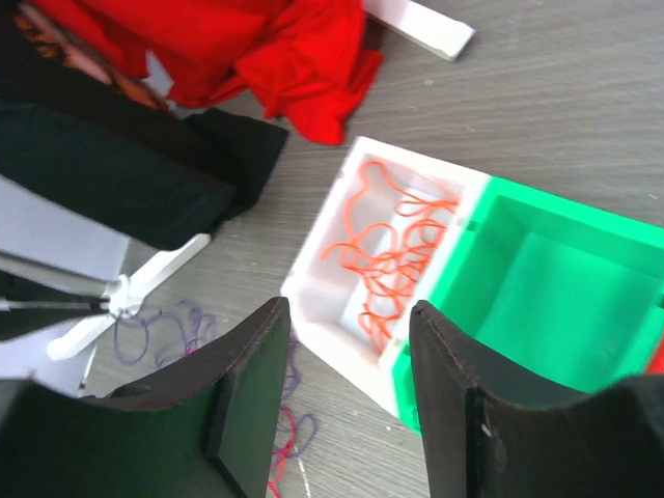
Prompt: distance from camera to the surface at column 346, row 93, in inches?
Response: 18.8in

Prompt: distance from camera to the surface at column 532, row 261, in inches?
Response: 12.8in

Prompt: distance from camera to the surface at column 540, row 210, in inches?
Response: 10.2in

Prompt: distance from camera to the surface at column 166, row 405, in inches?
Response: 2.4in

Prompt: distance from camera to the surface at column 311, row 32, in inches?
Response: 19.9in

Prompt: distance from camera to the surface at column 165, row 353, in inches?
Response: 22.7in

